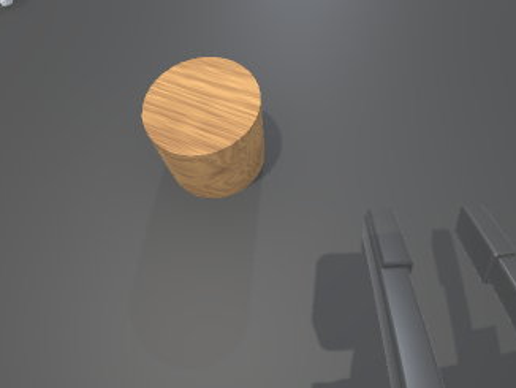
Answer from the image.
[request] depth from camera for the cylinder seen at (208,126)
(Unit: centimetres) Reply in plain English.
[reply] In camera coordinates, the cylinder seen at (208,126) has a depth of 12.8cm.
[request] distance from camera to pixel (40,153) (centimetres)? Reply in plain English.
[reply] The camera depth at pixel (40,153) is 17.9cm.
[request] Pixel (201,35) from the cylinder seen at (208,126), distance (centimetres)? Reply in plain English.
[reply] Between pixel (201,35) and the cylinder seen at (208,126), the distance is 11.1cm.
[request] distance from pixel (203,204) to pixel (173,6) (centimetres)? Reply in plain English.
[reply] The segment joining pixel (203,204) and pixel (173,6) has a length of 15.5cm.
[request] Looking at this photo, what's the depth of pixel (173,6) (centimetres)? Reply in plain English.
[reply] Measured from the camera, pixel (173,6) is 22.0cm away.
